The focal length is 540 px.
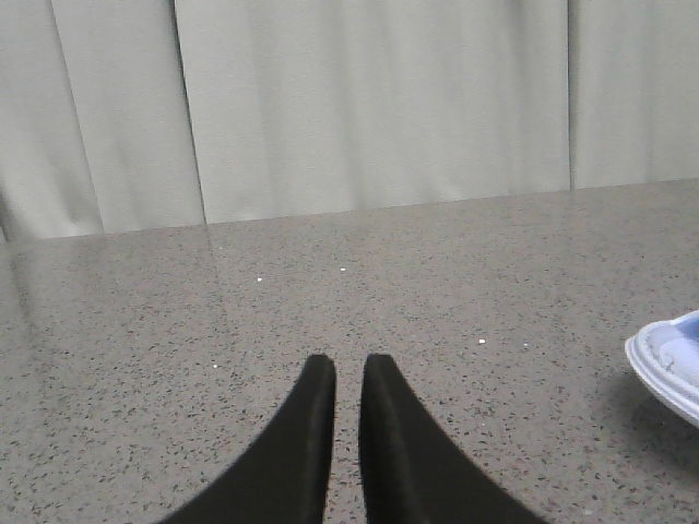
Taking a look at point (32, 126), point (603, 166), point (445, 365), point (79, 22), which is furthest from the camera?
point (603, 166)

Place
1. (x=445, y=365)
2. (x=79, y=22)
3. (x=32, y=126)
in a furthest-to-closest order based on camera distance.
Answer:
1. (x=32, y=126)
2. (x=79, y=22)
3. (x=445, y=365)

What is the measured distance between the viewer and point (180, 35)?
0.56 m

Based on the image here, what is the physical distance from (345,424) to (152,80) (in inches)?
17.65

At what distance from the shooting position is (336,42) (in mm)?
585

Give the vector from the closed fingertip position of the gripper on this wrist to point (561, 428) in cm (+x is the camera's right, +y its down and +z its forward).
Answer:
(10.0, 5.5, 13.8)

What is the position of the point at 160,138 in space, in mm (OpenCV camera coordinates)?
(-208, -112, 592)

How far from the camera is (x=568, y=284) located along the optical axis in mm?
401

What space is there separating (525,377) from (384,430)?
23.5 centimetres

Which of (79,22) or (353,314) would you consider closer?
(353,314)

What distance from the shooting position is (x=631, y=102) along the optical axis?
61.4cm

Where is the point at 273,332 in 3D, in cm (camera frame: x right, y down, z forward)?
(-5.2, 6.3, 36.9)

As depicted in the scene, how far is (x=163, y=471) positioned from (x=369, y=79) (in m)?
0.47

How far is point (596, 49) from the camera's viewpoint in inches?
23.22

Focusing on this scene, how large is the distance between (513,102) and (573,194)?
0.13 metres

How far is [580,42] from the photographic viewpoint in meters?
0.59

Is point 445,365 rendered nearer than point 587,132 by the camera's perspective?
Yes

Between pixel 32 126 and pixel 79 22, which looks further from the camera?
pixel 32 126

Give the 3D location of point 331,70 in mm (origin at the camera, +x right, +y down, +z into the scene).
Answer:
(-20, -185, 589)

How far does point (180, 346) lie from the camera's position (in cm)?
36.2

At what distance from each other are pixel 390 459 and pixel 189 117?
22.40 inches

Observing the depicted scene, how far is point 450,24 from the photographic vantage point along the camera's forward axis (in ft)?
1.91

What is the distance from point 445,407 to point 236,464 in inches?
8.63

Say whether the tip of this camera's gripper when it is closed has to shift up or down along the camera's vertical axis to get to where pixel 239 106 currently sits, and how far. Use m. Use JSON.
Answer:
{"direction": "up", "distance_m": 0.178}

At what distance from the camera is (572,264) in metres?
0.43

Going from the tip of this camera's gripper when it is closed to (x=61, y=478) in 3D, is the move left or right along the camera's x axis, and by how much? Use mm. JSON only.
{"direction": "left", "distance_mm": 134}

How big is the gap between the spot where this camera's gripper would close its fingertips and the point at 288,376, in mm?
209
